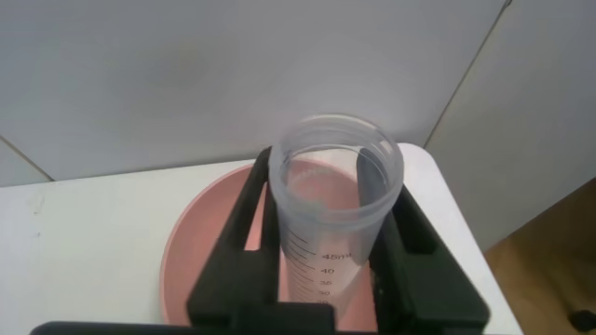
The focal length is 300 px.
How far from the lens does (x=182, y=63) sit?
212mm

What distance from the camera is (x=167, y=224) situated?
0.27 m

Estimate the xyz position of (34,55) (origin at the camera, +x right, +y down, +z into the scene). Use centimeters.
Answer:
(-16.6, -7.4, 19.0)

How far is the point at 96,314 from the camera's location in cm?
22.7

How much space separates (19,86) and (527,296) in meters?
1.04

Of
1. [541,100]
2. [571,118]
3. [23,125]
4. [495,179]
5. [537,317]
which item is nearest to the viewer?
[23,125]

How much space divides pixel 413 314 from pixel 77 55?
9.32 inches

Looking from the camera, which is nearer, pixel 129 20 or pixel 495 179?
pixel 129 20

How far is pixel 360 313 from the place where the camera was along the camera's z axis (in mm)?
207

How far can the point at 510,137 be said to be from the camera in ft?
1.18

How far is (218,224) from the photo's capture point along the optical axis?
8.55 inches

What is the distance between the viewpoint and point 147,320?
8.89 inches

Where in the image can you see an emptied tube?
[331, 201]

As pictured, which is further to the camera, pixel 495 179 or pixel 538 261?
pixel 538 261

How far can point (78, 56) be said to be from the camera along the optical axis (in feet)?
0.64

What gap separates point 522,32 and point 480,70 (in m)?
0.04

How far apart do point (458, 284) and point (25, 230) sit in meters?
0.34

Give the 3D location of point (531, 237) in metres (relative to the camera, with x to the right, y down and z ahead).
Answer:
(0.670, 0.191, 0.851)
